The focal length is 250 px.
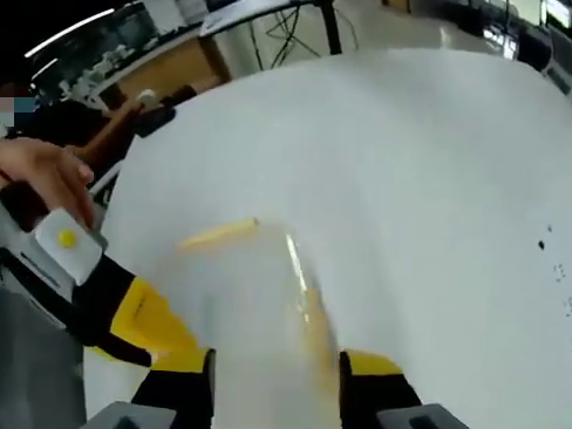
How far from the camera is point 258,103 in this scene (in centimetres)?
39.5

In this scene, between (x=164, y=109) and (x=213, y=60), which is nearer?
(x=164, y=109)

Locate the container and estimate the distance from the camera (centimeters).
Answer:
(257, 356), 18.3 centimeters

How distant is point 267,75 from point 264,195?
323 millimetres

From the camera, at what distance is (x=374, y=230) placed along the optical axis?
224 millimetres

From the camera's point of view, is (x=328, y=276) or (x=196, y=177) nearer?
(x=328, y=276)

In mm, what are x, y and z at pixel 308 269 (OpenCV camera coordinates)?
(21, 48, 217)

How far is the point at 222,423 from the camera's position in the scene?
152mm

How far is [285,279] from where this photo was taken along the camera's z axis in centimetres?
21.7

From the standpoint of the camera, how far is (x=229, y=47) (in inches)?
69.82

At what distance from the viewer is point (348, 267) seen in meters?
0.210

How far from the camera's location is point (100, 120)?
683 mm

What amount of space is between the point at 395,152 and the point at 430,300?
0.172 metres

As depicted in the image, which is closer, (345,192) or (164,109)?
(345,192)

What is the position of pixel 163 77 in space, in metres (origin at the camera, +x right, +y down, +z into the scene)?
(-0.911, -1.085, 1.543)

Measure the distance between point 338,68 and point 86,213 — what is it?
1.548 ft

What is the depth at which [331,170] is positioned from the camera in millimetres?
275

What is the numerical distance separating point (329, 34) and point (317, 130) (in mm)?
510
